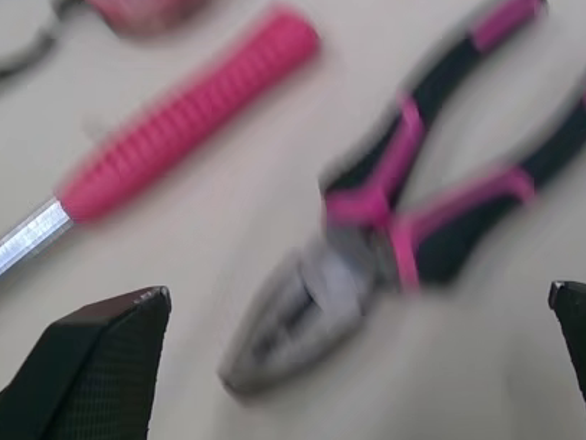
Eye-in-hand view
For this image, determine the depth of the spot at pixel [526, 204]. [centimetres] About 15.6 centimetres.
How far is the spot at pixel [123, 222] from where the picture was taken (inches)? About 7.5 inches.
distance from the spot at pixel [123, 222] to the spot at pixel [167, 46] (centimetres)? About 7.5 centimetres.
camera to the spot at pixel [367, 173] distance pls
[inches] About 6.3 inches.
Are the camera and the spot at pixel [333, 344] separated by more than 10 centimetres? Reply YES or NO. YES.
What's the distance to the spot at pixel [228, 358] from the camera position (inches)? About 6.3 inches.
